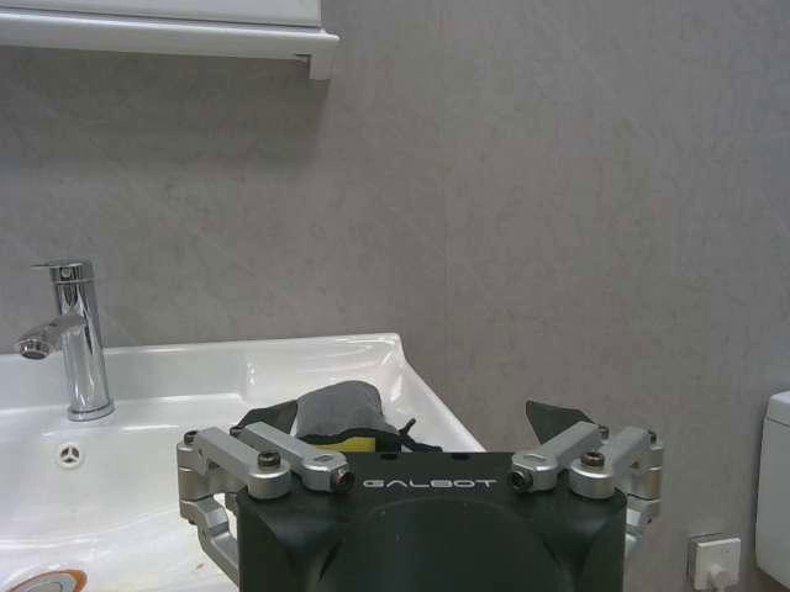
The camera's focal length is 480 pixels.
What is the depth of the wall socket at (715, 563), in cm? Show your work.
Physical span ≈ 9.1 cm
Opposite edges: (686, 563), (740, 563)
Span in the image = 740 − 686 = 54 px
Distance = focal length × physical span / span in the image = 480 × 9.1 / 54 = 80.9 cm
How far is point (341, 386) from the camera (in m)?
0.542
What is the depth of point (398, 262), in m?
0.722
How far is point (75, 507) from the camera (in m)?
0.536
